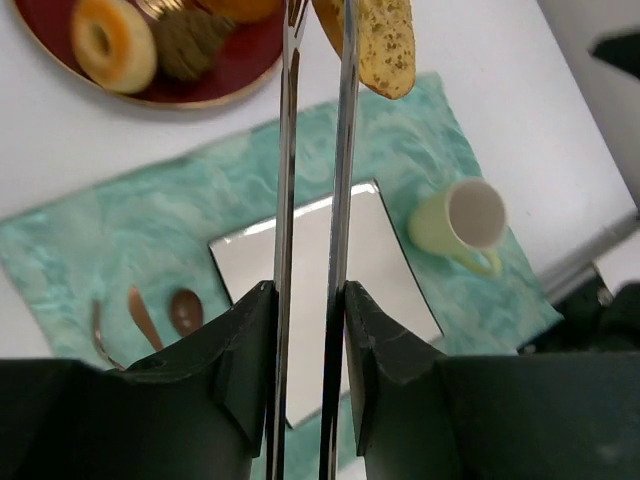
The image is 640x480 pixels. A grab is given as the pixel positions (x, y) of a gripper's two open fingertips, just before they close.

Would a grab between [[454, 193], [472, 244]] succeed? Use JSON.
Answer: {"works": false, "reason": "too_narrow"}

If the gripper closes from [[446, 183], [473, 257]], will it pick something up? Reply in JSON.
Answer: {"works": true}

